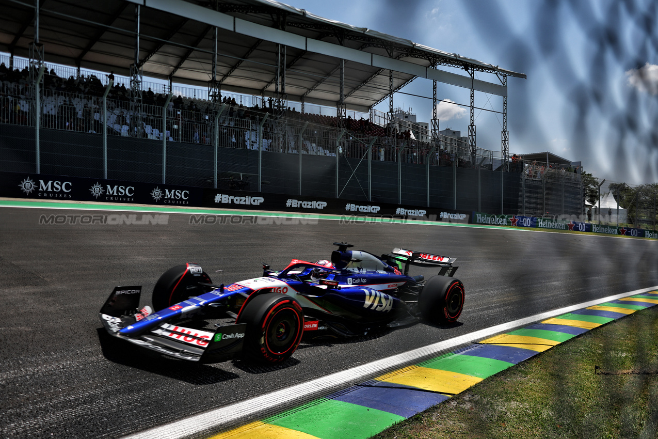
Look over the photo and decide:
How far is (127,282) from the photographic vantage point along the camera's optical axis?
6.33 metres

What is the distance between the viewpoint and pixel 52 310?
4.88m

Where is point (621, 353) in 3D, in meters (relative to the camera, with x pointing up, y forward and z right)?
(-1.51, 5.10, 3.29)

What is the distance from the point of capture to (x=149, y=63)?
3006cm

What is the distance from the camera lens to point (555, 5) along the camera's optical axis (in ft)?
5.37

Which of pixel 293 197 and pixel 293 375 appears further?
pixel 293 197

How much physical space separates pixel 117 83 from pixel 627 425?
81.6ft

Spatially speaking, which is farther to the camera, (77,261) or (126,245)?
(126,245)

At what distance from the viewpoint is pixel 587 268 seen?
486 inches

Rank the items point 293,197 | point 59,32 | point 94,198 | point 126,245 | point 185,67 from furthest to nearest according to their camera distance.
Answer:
point 185,67, point 59,32, point 293,197, point 94,198, point 126,245

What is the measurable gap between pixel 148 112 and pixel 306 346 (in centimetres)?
1535

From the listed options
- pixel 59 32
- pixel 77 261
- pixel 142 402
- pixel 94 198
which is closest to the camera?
pixel 142 402

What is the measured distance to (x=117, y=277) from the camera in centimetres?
652

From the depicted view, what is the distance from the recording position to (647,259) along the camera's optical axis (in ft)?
53.7

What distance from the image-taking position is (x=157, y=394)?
329 cm

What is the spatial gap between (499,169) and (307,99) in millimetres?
16817

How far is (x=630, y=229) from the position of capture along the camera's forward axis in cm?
2964

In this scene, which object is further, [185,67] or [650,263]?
[185,67]

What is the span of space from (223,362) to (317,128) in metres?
18.2

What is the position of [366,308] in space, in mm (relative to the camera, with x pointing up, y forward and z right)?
(-1052, 5348, 439)

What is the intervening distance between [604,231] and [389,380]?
31666 mm

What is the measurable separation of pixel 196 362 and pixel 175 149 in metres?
15.7

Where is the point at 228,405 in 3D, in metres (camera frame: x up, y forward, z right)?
(-1.33, 3.25, -0.72)
